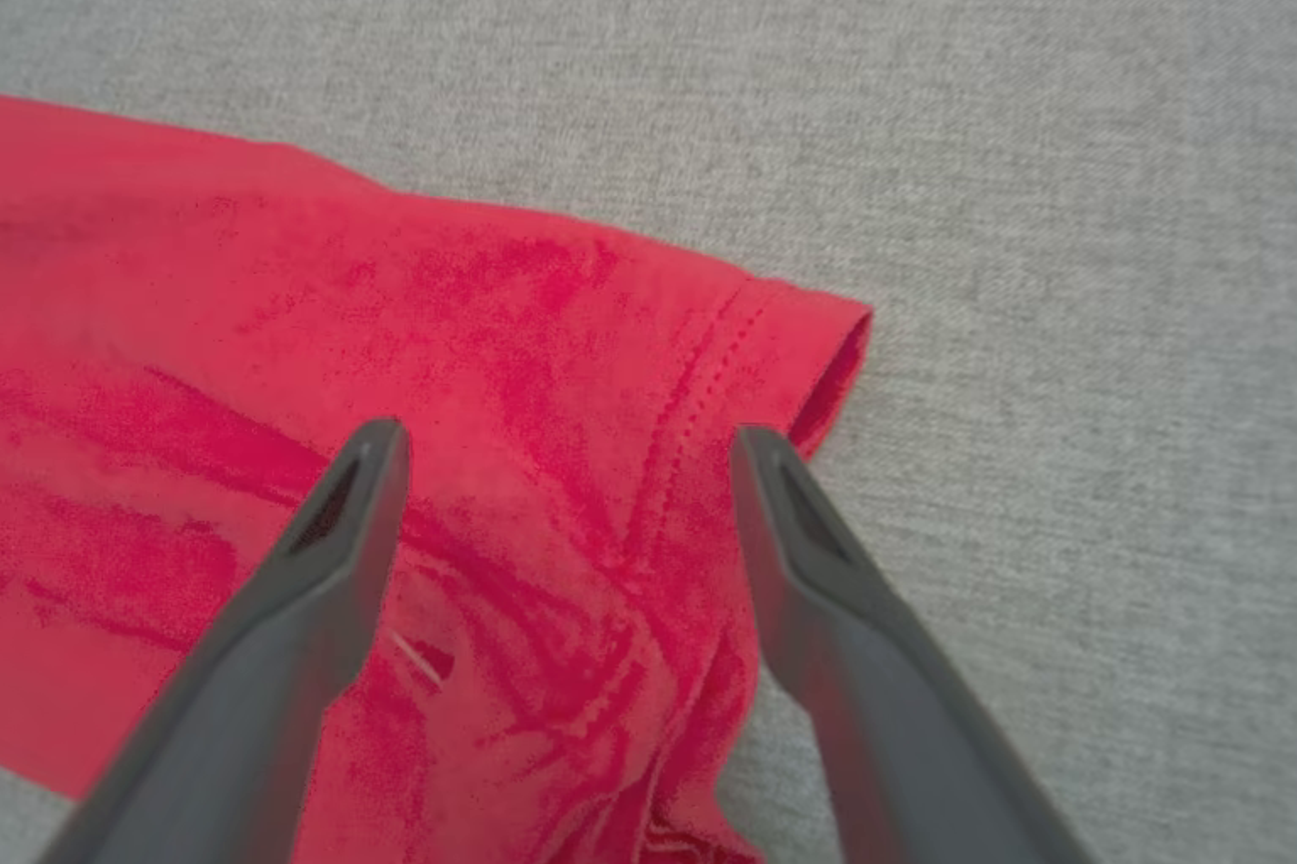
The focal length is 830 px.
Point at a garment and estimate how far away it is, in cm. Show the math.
Pixel: (60, 318)
Edge pixels: (58, 791), (224, 137)
Size in the image = sqrt((224 - 58)^2 + (791 - 137)^2) = 675 px
Real size ≈ 14.1 cm
Distance = focal length * real size / size in the image = 830 * 14.1 / 675 = 17.3 cm
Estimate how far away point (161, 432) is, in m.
0.17
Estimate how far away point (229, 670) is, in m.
0.07
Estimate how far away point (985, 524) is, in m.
0.13
